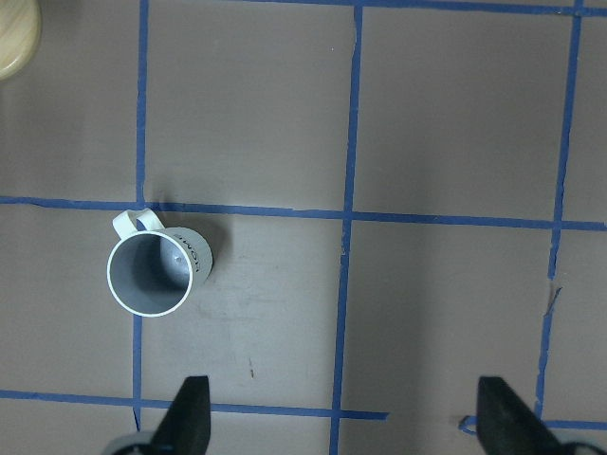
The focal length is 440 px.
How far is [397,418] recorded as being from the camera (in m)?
0.53

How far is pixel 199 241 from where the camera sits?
0.49m

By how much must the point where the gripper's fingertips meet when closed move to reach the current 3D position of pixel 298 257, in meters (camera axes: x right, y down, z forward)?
(-0.021, -0.025, 0.351)

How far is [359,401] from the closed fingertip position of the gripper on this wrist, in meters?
0.40

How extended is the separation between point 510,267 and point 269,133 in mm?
317

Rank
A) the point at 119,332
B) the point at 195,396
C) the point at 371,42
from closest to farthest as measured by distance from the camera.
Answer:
1. the point at 195,396
2. the point at 371,42
3. the point at 119,332

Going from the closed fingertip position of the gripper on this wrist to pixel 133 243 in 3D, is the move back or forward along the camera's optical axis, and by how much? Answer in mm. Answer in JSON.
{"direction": "forward", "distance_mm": 278}

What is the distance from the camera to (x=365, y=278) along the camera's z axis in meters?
0.51

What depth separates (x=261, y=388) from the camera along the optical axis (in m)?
0.53

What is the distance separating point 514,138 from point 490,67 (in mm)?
83

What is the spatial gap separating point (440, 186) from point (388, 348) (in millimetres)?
198

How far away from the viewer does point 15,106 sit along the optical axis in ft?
1.64

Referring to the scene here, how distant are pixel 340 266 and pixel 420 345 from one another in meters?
0.13

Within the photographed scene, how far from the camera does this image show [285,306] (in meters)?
0.52

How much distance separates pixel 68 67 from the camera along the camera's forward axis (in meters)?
0.50

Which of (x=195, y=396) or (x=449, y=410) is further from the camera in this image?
(x=449, y=410)

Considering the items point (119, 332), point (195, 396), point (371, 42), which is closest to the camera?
point (195, 396)

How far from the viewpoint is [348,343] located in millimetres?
519

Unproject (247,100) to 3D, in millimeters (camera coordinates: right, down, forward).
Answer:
(-66, -146, 496)

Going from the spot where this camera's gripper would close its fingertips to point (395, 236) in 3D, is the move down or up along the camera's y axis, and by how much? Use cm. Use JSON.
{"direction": "up", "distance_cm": 4.9}

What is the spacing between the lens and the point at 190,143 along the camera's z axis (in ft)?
1.65

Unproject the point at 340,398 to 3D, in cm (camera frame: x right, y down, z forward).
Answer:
(4.1, 20.2, 52.5)

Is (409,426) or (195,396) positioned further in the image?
(409,426)

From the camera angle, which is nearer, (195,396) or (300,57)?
(195,396)

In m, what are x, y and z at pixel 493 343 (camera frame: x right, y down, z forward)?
(0.220, 0.134, 0.516)

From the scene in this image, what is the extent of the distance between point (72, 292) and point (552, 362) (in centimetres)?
57.1

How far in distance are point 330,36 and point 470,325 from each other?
1.206ft
